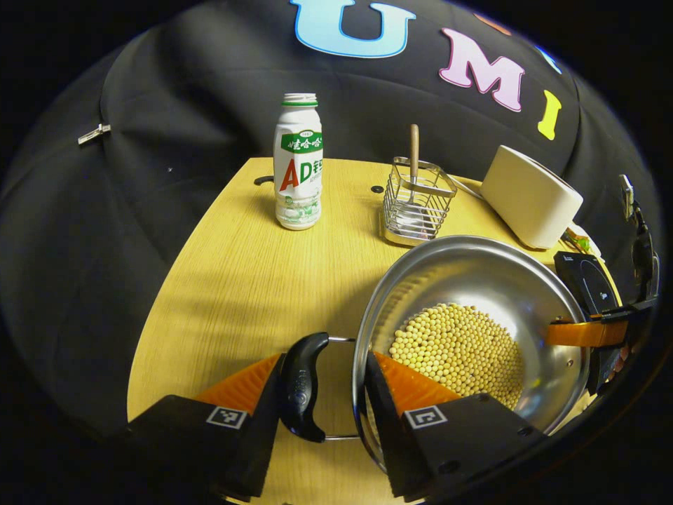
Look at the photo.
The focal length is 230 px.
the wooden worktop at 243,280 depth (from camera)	0.226 metres
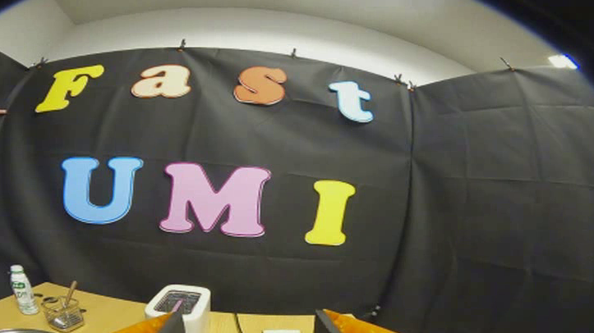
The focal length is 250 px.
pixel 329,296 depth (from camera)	0.818 metres
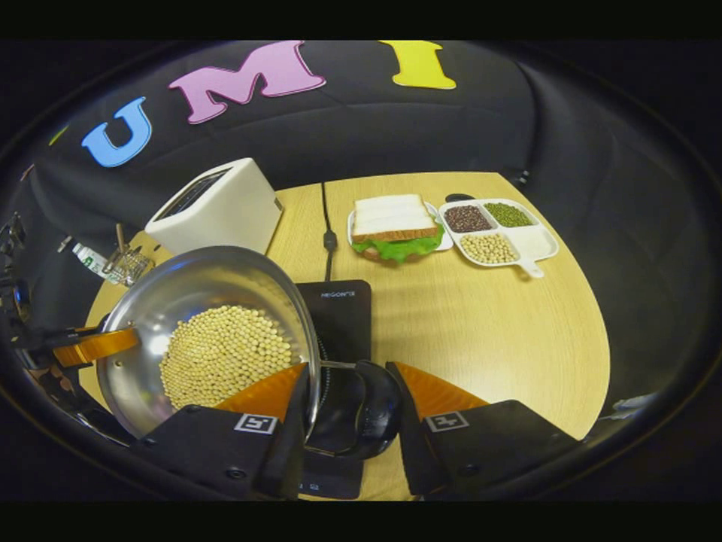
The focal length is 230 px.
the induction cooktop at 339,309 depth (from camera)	0.209 metres
